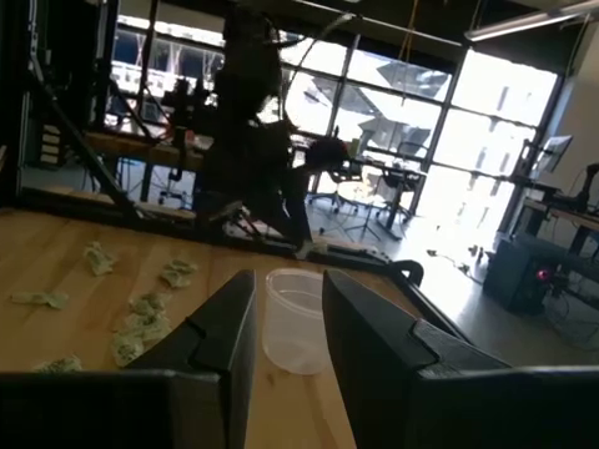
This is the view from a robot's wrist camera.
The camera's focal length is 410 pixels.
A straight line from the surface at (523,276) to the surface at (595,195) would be 1.04 m long.
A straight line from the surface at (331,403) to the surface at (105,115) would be 2.43 m long.
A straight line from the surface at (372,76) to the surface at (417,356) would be 4.79 m long.
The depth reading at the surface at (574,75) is 4.51 m.
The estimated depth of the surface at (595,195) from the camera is 3.61 m.
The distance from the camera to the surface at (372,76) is 4.51 m.
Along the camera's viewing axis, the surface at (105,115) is 2.34 m out.
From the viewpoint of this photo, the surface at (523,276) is 3.29 m away.
